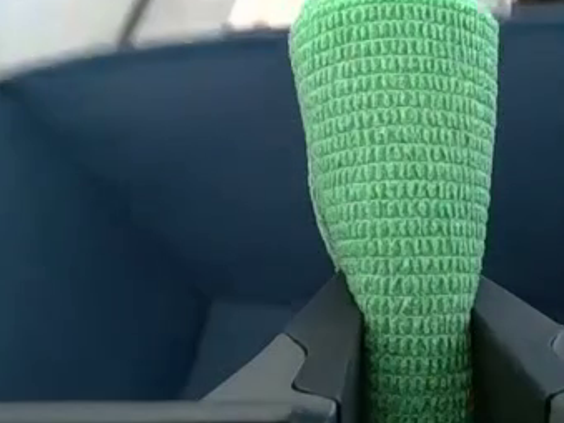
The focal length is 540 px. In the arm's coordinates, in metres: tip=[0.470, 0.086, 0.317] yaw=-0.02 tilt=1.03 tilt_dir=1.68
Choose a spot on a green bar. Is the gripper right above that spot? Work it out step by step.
Green bar: at (398, 165)
Where the gripper would land: (398, 279)
Offset right in the image ≈ 0.005 m
Offset up in the image ≈ -0.001 m
Image right, in the arm's axes = (cos(yaw), sin(yaw)) = (cos(-0.02), sin(-0.02)) = (1.000, -0.020)
Image up, in the arm's axes = (-sin(yaw), cos(yaw)) = (0.020, 1.000)
Move = offset right * image right + offset up * image up = 0.005 * (1.000, -0.020) + (-0.001) * (0.020, 1.000) = (0.005, -0.001) m
Goal = tip + move = (0.470, 0.086) + (0.005, -0.001) = (0.475, 0.085) m
Distance to move = sqrt(0.005^2 + (-0.001)^2) = 0.005 m
Lined up (within 0.02 m)? 0.005 < 0.02, so yes
